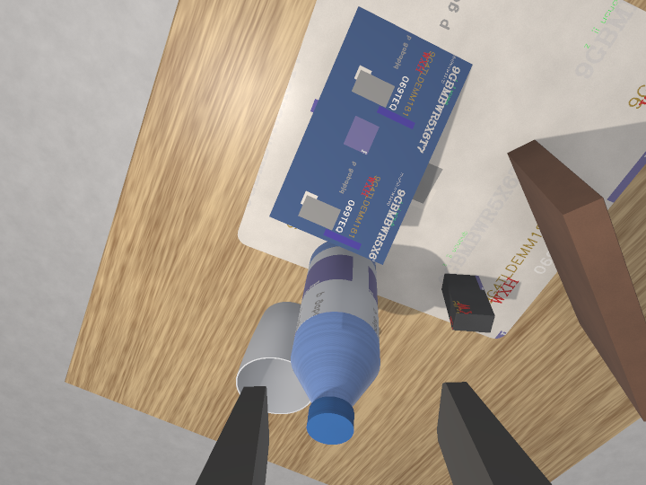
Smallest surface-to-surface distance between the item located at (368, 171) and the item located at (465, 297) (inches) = 3.3
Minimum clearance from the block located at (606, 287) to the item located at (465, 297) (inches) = 2.6
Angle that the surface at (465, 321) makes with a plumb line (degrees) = 90
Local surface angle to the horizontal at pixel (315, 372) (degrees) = 61
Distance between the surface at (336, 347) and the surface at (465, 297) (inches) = 6.1
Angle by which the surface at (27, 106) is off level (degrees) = 0
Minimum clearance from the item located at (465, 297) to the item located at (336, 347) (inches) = 2.7
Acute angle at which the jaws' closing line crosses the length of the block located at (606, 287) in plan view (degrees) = 58
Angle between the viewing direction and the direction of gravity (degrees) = 30
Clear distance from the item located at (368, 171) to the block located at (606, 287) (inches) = 2.5
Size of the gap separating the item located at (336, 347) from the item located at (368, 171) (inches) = 1.0
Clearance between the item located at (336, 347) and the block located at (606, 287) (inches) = 5.8
